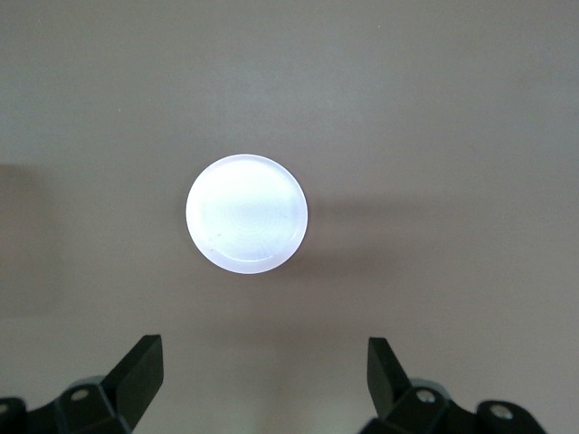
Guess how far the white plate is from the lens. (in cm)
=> 54.7 cm.
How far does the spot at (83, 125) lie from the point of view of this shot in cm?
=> 52.8 cm.
